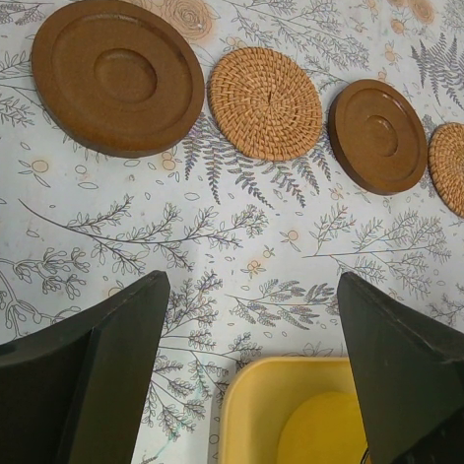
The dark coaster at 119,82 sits 25.3 cm from the camera.
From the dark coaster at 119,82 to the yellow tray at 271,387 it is 22.9 cm.
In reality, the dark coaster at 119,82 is 10.9 cm wide.
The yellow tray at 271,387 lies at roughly 25.9 cm from the camera.
